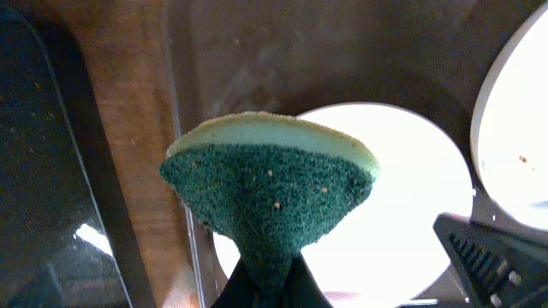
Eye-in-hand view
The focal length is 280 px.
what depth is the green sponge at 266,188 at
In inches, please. 2.8 inches
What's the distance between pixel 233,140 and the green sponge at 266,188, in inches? 0.6 inches
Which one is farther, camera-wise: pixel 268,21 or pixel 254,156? Pixel 268,21
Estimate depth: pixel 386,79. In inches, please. 7.3 inches
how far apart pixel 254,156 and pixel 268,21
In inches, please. 5.0 inches
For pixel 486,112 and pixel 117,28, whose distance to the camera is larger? Pixel 486,112
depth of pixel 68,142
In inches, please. 7.4 inches
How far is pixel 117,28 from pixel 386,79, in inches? 6.8 inches
